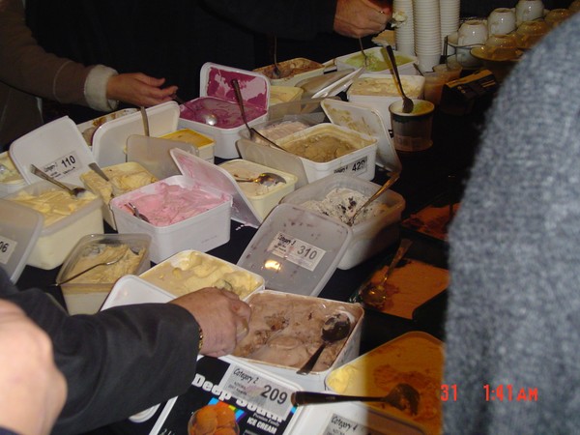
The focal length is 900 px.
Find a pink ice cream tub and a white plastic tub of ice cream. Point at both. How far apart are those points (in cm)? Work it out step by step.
Pink ice cream tub: at (176, 216), depth ~ 161.7 cm
White plastic tub of ice cream: at (298, 335), depth ~ 136.9 cm
Difference in the image plane ~ 28.3 cm
Depth difference = 161.7 - 136.9 = 24.8 cm
Total distance = sqrt(difference in the image plane**2 + depth difference**2) = sqrt(28.3**2 + 24.8**2) = 37.6 cm
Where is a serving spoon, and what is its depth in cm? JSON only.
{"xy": [393, 398], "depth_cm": 123.4}
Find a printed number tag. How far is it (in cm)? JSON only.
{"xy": [257, 391], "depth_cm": 124.6}
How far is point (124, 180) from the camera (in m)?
1.74
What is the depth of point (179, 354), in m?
1.26
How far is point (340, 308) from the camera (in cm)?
138.9
